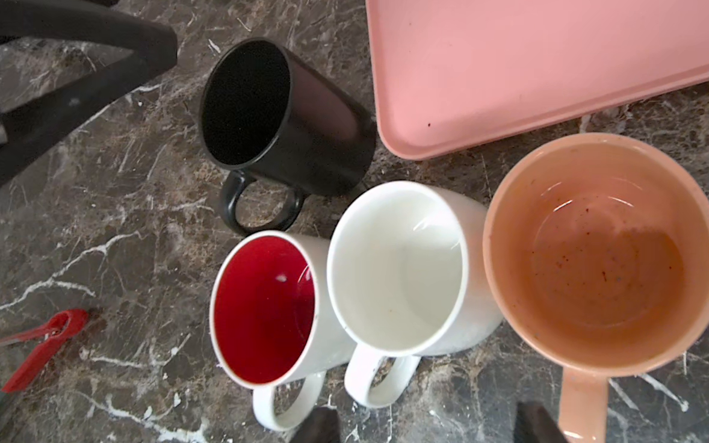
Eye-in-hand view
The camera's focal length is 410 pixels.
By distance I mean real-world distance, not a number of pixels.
straight-line distance the spot at (602, 100) to the spot at (262, 3) = 34 centimetres.
the spot at (204, 272) observed depth = 41 centimetres.
depth to the spot at (484, 105) = 27 centimetres.
shallower of the spot at (389, 60) and the spot at (602, 100) = The spot at (602, 100).
